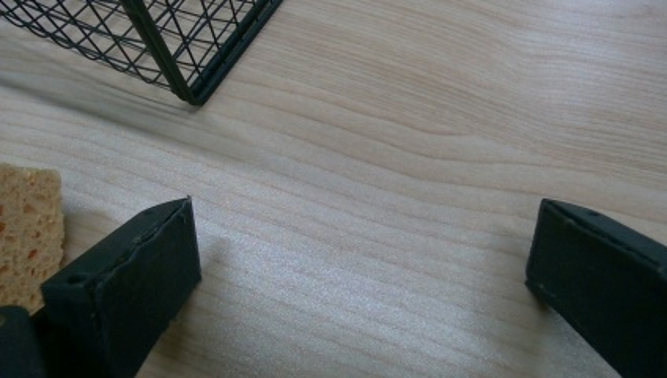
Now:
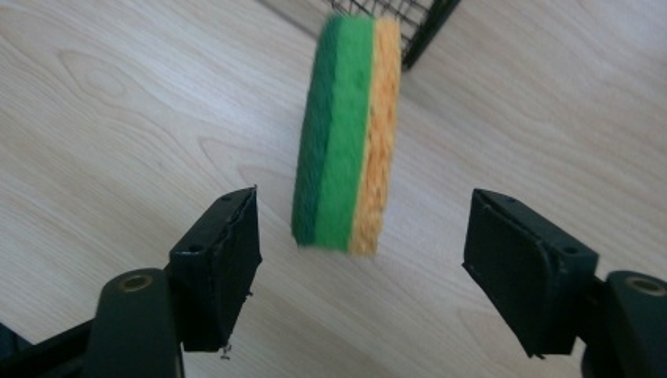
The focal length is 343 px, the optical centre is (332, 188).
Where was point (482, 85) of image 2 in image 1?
[334, 103]
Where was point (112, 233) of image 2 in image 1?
out of view
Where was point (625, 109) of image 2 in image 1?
[595, 86]
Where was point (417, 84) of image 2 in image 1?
[217, 125]
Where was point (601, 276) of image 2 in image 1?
out of view
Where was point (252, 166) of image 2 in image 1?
out of view
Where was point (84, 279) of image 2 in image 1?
out of view
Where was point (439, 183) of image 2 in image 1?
[272, 301]
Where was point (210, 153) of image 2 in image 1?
out of view
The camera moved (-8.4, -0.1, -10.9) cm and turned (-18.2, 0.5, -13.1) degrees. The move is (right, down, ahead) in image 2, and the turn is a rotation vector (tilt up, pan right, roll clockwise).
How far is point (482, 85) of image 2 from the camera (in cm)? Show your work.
Match in image 1: (334, 103)
Lens distortion: small
With the camera's turn undone = (334, 103) rotated by (18.2, -0.5, 13.1) degrees = (367, -23)
Parallax in x = 367 − 482 = -115 px
Pixels from centre = 367 − 332 = 35 px
Depth = (focal length × move right − pixels from centre × move ahead) ÷ parallax = (343 × (-8.4) − 35 × (-10.9)) ÷ (-115) = (-2881.2 − (-381.5)) ÷ (-115) = -2499.7 ÷ (-115) = 21.7 cm
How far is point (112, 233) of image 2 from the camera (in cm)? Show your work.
Match in image 1: out of view, so can't triangulate
Estimated depth ≈ 18.7 cm
